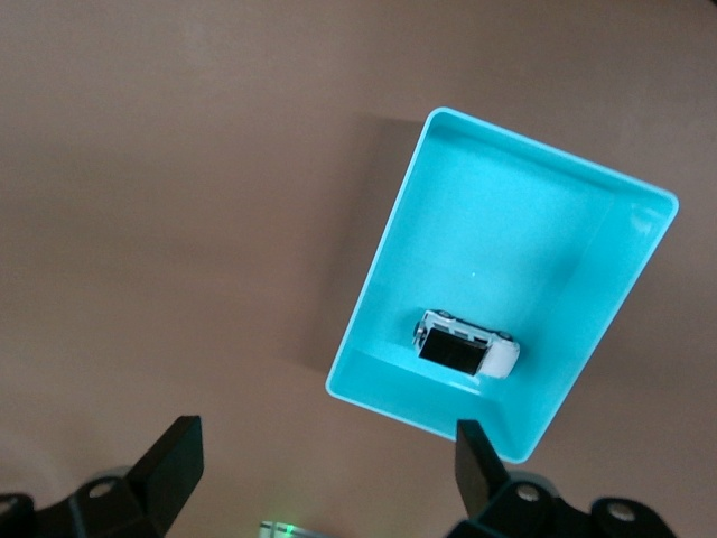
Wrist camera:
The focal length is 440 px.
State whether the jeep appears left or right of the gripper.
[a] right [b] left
[a] right
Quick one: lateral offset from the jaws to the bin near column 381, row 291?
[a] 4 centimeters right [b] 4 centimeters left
[a] 4 centimeters right
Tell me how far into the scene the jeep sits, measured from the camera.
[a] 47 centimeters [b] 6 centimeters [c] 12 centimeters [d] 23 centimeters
[a] 47 centimeters
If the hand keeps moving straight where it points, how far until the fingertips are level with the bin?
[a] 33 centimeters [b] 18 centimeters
[a] 33 centimeters
